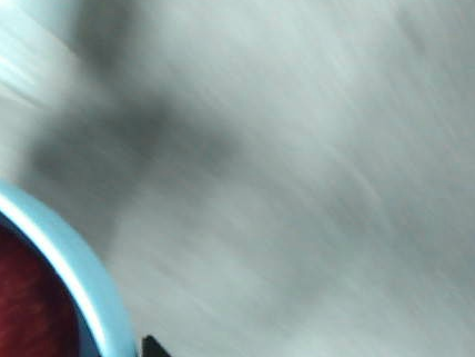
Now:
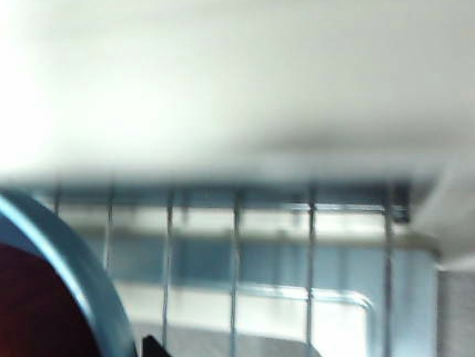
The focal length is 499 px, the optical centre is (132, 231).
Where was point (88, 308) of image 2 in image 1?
moved
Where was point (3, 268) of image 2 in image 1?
moved
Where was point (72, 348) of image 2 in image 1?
moved
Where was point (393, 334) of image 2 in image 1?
out of view
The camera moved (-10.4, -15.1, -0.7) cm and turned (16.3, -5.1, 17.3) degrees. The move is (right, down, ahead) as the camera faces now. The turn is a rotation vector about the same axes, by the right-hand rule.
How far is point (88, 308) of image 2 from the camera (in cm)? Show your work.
In image 1: it moved, so can't triangulate
Depth: about 8.7 cm
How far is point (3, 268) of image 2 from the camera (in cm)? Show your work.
In image 1: it moved, so can't triangulate
Depth: about 10.5 cm
